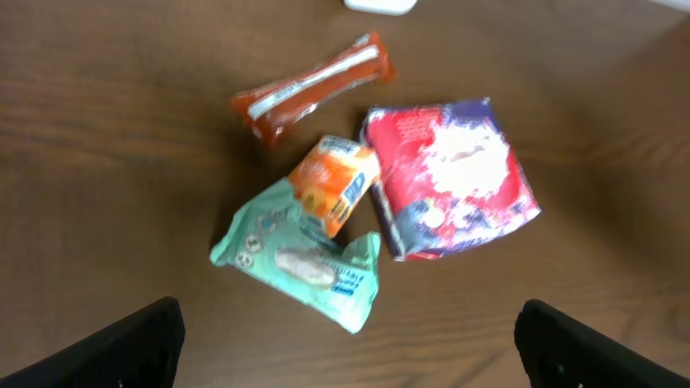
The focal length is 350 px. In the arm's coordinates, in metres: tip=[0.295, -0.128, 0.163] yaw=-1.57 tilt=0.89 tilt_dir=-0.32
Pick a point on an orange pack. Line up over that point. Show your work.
Orange pack: pixel (336, 172)
Where the gripper would land: (257, 325)
Offset right in the picture ≈ 0.042 m
Offset up in the picture ≈ 0.106 m
Picture right, in the arm's axes = (cos(yaw), sin(yaw)) = (cos(-1.57), sin(-1.57)) = (0.001, -1.000)
Picture up, in the arm's axes = (-sin(yaw), cos(yaw)) = (1.000, 0.001)
Move = offset right × picture right + offset up × picture up = 0.042 × (0.001, -1.000) + 0.106 × (1.000, 0.001) = (0.106, -0.042) m
Target = tip + move = (0.295, -0.128) + (0.106, -0.042) = (0.401, -0.170) m
Length of the move = √(0.106² + (-0.042)²) = 0.114 m
Lined up before moving (within 0.02 m)? 0.114 ≥ 0.02, so no
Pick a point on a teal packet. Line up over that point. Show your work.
Teal packet: pixel (325, 274)
Where the gripper would land: (257, 325)
Offset right in the picture ≈ 0.035 m
Offset up in the picture ≈ 0.032 m
Picture right, in the arm's axes = (cos(yaw), sin(yaw)) = (cos(-1.57), sin(-1.57)) = (0.001, -1.000)
Picture up, in the arm's axes = (-sin(yaw), cos(yaw)) = (1.000, 0.001)
Move = offset right × picture right + offset up × picture up = 0.035 × (0.001, -1.000) + 0.032 × (1.000, 0.001) = (0.032, -0.035) m
Target = tip + move = (0.295, -0.128) + (0.032, -0.035) = (0.327, -0.163) m
Length of the move = √(0.032² + (-0.035)²) = 0.047 m
Lined up before moving (within 0.02 m)? 0.047 ≥ 0.02, so no
